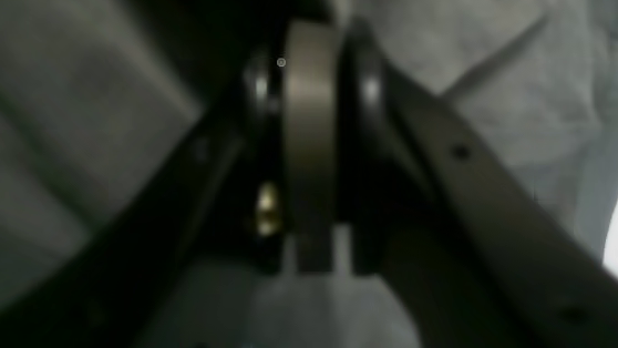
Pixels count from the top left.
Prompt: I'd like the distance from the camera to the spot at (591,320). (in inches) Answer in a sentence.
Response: The depth is 2.3 inches.

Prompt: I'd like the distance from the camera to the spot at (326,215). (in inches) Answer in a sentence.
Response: That's 3.9 inches.

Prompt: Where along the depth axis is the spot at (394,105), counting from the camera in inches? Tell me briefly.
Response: Close to 3.6 inches.

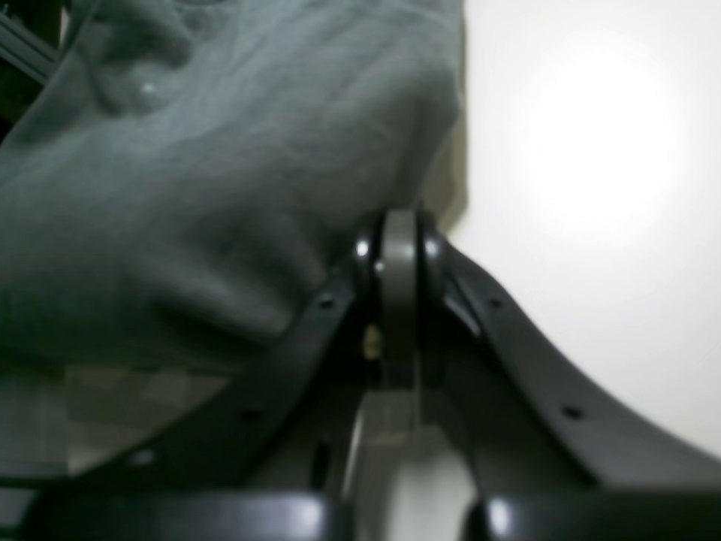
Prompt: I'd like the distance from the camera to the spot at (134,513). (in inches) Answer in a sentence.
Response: The depth is 1.6 inches.

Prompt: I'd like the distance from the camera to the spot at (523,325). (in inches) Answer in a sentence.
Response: That's 2.8 inches.

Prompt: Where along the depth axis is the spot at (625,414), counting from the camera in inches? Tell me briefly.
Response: Close to 2.1 inches.

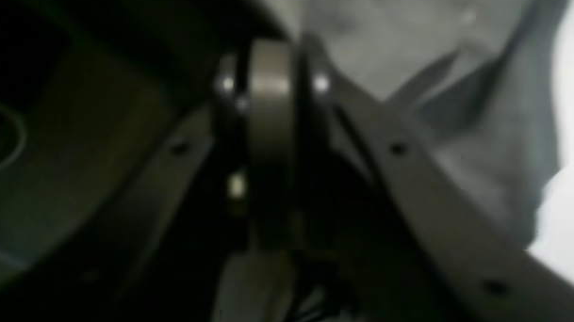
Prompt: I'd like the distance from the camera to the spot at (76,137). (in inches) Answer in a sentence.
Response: The depth is 33.1 inches.

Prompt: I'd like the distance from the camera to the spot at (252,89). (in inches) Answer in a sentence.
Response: That's 3.7 inches.

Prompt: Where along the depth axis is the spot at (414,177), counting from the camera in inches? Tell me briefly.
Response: Close to 3.0 inches.

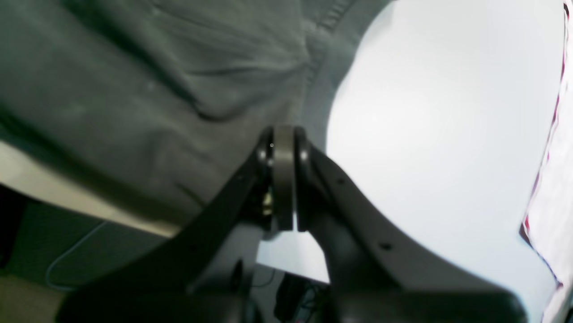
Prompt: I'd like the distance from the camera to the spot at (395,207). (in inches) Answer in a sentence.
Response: The depth is 8.5 inches.

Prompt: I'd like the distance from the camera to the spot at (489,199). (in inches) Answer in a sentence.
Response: That's 11.4 inches.

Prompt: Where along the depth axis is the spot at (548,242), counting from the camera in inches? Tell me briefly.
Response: Close to 16.3 inches.

